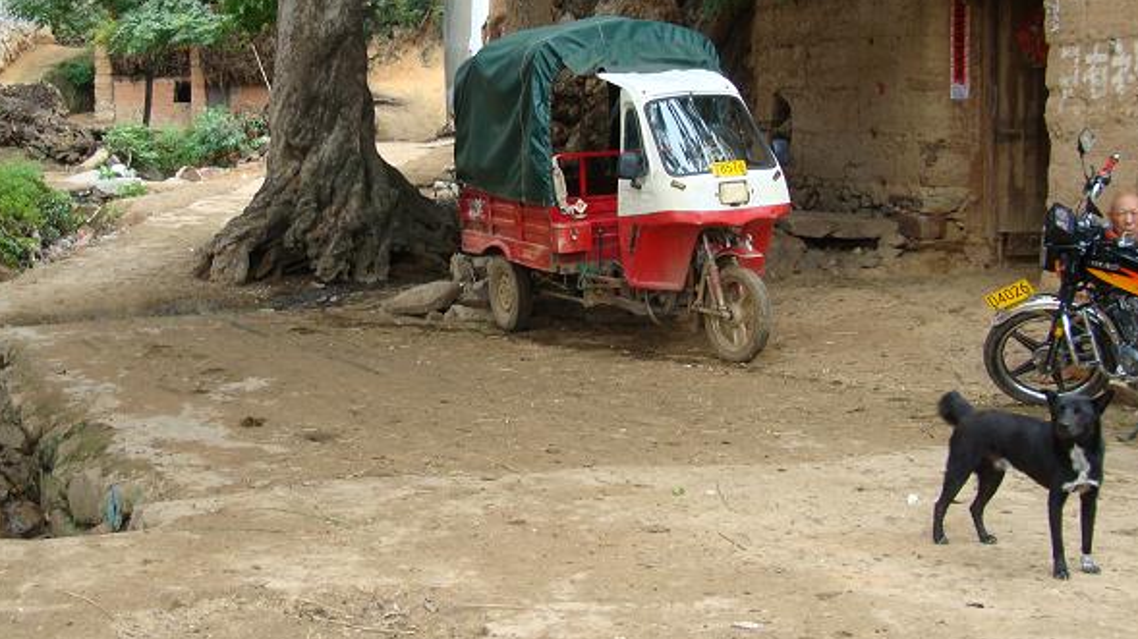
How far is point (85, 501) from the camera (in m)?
6.84
